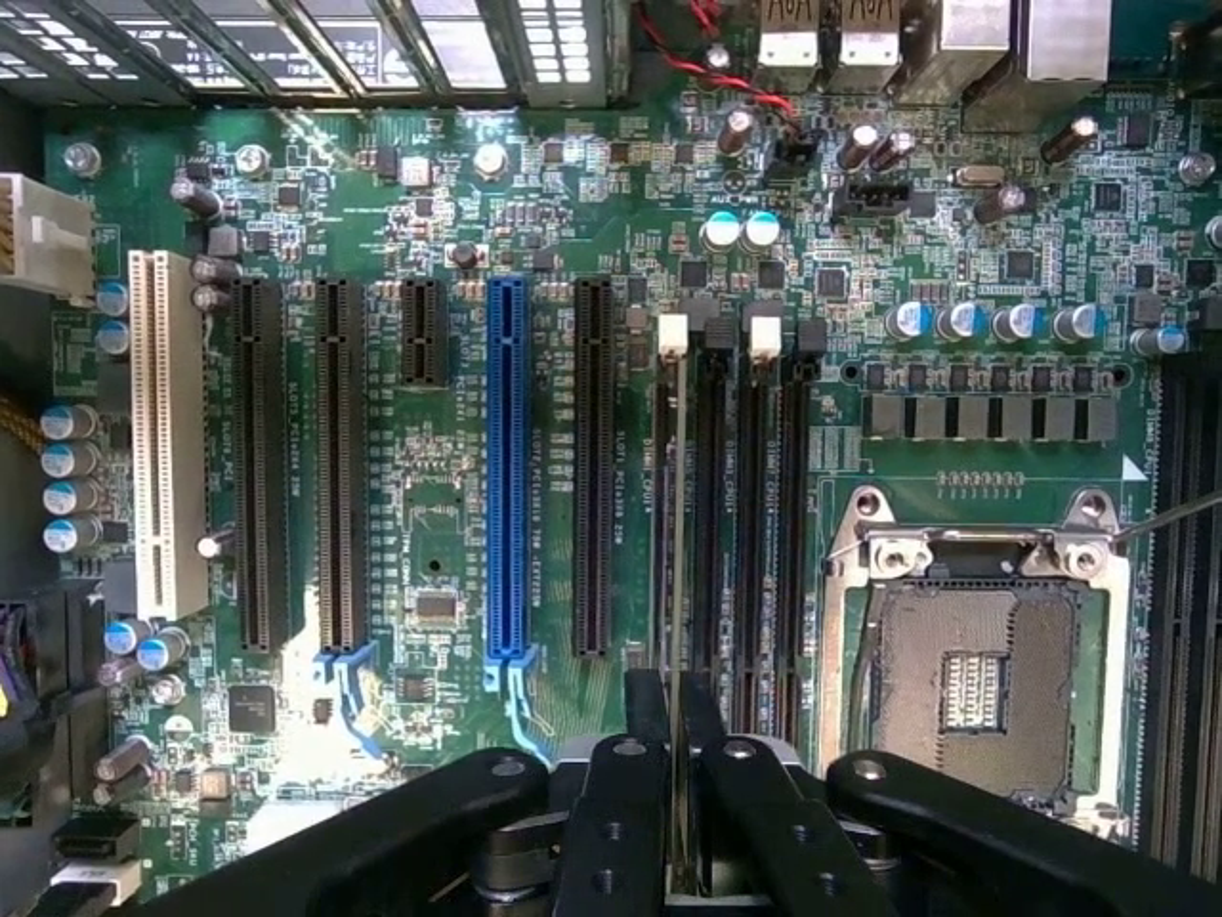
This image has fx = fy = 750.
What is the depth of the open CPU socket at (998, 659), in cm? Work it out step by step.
Real size ~ 7.7 cm
Opposite edges: (819, 657), (1125, 662)
Apparent size = sqrt((1125 - 819)**2 + (662 - 657)**2) = 306 px
Distance from the camera = focal length * real size / apparent size = 750 * 7.7 / 306 = 18.9 cm
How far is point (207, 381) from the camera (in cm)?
18.4
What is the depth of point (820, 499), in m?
0.18
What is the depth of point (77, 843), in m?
0.19
